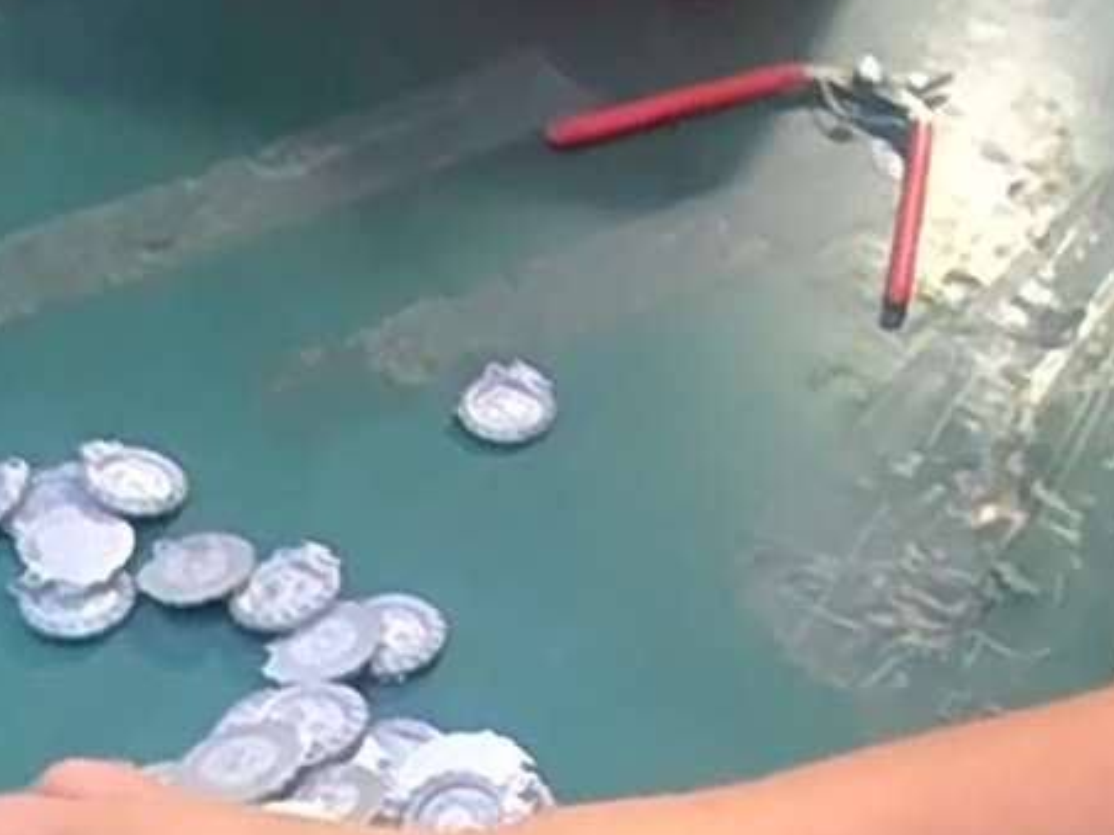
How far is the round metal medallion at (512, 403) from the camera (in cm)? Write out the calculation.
Edges: (455, 407), (557, 407)
Actual size across the line of sight ≈ 3.0 cm
Size in the image = 557 - 455 = 102 px
Focal length ≈ 1700 px
Distance from the camera = focal length · actual size / size in the image = 1700 · 3.0 / 102 = 50.0 cm
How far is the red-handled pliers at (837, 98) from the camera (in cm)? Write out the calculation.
Edges: (548, 122), (906, 317)
Actual size across the line of sight ≈ 14.0 cm
Size in the image = √((906 - 548)² + (317 - 122)²) = 408 px
Distance from the camera = focal length · actual size / size in the image = 1700 · 14.0 / 408 = 58.3 cm
